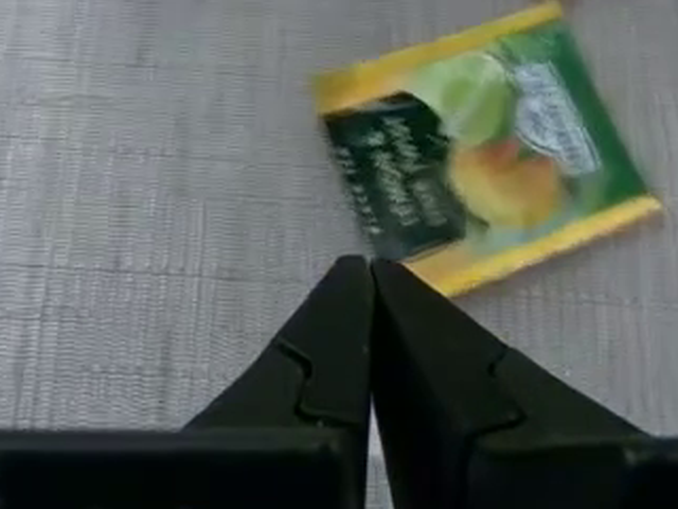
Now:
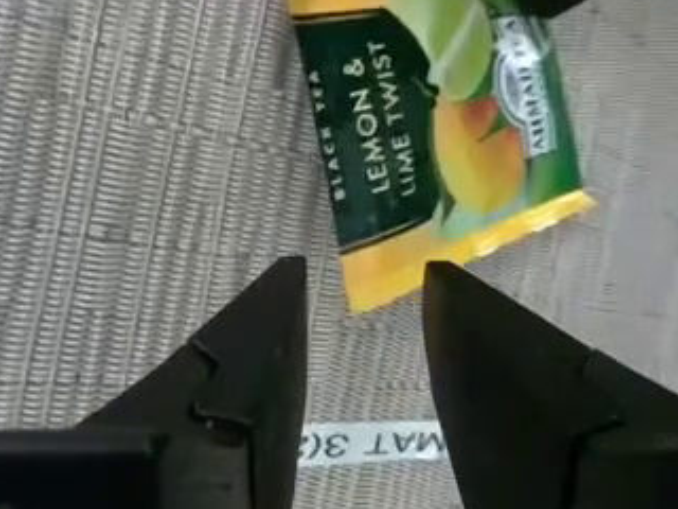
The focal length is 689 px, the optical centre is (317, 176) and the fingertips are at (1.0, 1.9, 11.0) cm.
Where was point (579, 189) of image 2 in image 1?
[643, 196]
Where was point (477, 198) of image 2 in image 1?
[513, 218]
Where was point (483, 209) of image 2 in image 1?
[521, 226]
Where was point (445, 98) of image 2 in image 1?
[463, 145]
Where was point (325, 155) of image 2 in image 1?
[359, 204]
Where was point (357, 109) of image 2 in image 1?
[382, 168]
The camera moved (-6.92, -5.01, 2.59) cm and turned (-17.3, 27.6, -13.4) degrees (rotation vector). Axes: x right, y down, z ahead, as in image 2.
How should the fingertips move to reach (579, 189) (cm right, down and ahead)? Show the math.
In image 1: (643, 196)
Lens distortion: small
Without the rotation = (643, 196) rotated by (17.3, -27.6, 13.4) degrees = (305, 23)
Shift in x = 305 - 579 = -274 px
Pixels from centre = 305 - 317 = -12 px
Depth = (focal length * move right - pixels from centre * move ahead) / shift = (689 * (-6.92) - (-12) * 2.59) / (-274) = (-4767.88 - (-31.08)) / (-274) = -4736.8 / (-274) = 17.3 cm
Right of the camera = (x - centre x) * depth / focal length = (579 - 317) * 17.3 / 689 = 6.6 cm
Down from the camera = (y - centre y) * depth / focal length = (189 - 176) * 17.3 / 689 = 0.3 cm
Offset = (right, down, depth) - fingertips = (6.6, 0.3, 17.3) - (1.0, 1.9, 11.0) = (5.6, -1.6, 6.3) cm
Between the fingers? no
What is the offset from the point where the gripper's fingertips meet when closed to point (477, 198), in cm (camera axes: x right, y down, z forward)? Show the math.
In image 1: (513, 218)
Lens distortion: small
Without the rotation = (513, 218) rotated by (17.3, -27.6, 13.4) degrees = (185, 11)
Shift in x = 185 - 477 = -292 px
Pixels from centre = 185 - 317 = -132 px
Depth = (focal length * move right - pixels from centre * move ahead) / shift = (689 * (-6.92) - (-132) * 2.59) / (-292) = (-4767.88 - (-341.88)) / (-292) = -4426 / (-292) = 15.2 cm
Right of the camera = (x - centre x) * depth / focal length = (477 - 317) * 15.2 / 689 = 3.5 cm
Down from the camera = (y - centre y) * depth / focal length = (198 - 176) * 15.2 / 689 = 0.5 cm
Offset = (right, down, depth) - fingertips = (3.5, 0.5, 15.2) - (1.0, 1.9, 11.0) = (2.5, -1.4, 4.2) cm
Between the fingers? no
